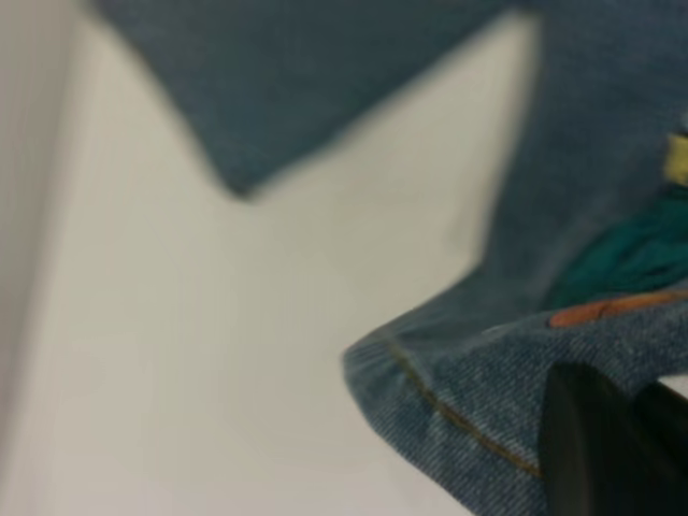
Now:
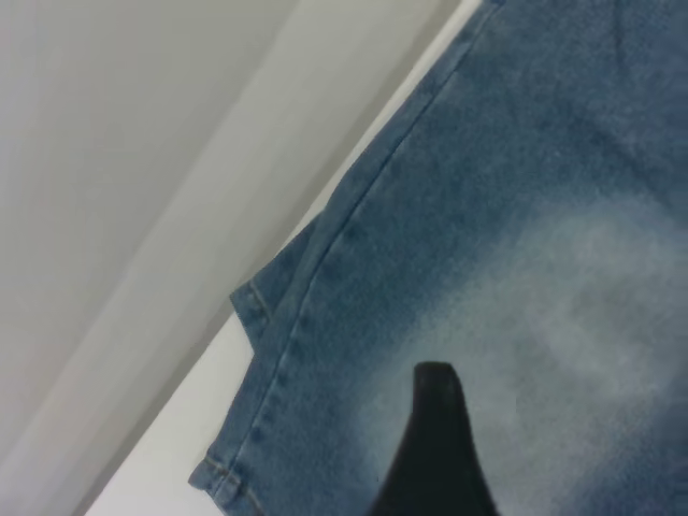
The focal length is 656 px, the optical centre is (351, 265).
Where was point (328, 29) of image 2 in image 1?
out of view
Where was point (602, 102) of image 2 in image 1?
out of view
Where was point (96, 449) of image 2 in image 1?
[13, 197]
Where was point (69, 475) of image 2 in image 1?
[0, 228]
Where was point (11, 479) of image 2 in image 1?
out of view
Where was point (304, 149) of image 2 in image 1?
out of view
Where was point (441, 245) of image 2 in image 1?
out of view
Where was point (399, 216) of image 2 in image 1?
out of view
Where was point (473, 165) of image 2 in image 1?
out of view
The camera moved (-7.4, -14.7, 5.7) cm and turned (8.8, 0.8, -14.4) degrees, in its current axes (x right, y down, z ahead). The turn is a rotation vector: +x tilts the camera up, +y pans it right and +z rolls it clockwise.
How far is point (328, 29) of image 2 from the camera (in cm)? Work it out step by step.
Match in image 1: out of view, so can't triangulate
Depth by eye ~ 34.3 cm
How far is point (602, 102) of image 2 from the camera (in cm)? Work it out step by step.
Match in image 1: out of view, so can't triangulate
Depth by eye ~ 26.8 cm
